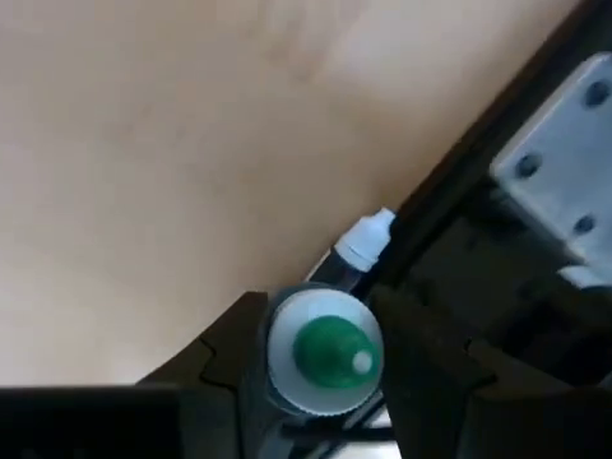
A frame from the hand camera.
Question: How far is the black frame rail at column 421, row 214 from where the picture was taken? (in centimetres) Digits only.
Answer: 16.9

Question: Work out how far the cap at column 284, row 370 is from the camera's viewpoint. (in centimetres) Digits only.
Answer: 8.2

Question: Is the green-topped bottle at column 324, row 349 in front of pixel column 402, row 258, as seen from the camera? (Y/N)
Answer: Y

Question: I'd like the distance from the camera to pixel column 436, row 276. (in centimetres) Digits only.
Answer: 14.9

